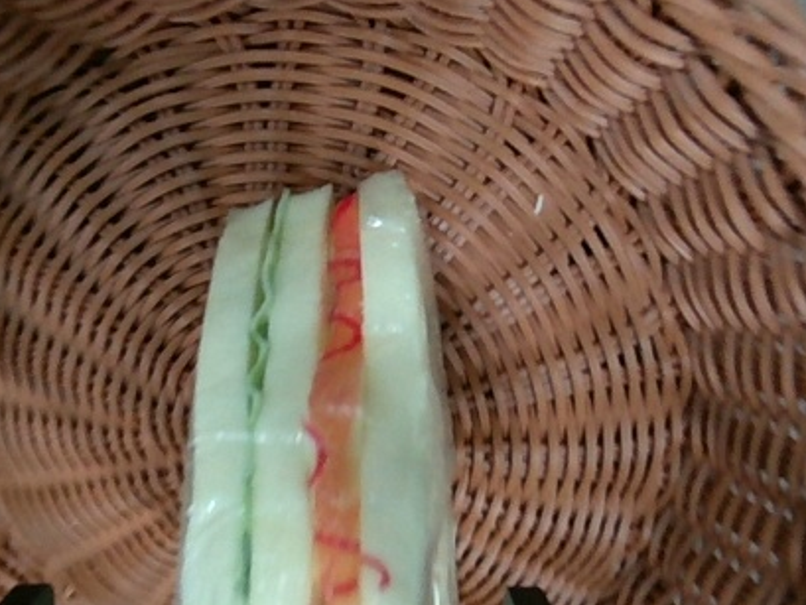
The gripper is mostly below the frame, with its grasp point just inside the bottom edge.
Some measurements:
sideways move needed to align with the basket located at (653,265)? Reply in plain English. Around 9.0 cm to the right.
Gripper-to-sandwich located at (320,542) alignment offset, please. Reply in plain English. Approximately 0.8 cm to the right and 2.1 cm up.
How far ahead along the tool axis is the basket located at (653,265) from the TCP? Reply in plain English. Something like 3.8 cm.
